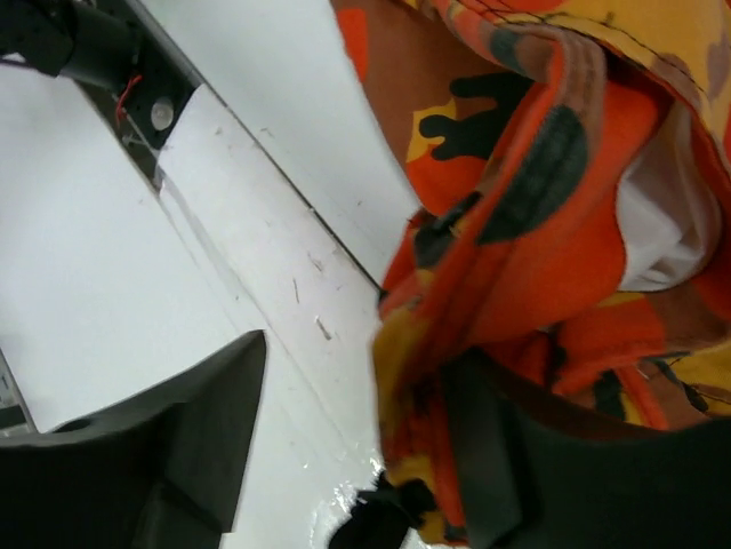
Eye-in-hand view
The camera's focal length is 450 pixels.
* **viewer distance to the surface at column 209, row 302:** 38.4 cm
* **depth reading for the surface at column 474, row 398:** 10.3 cm
* **the surface at column 479, row 358 depth from viewpoint:** 11.2 cm
* **measured depth of the surface at column 235, row 358:** 11.6 cm
* **Euclidean distance the surface at column 96, row 217 to the surface at column 235, row 358:** 44.4 cm
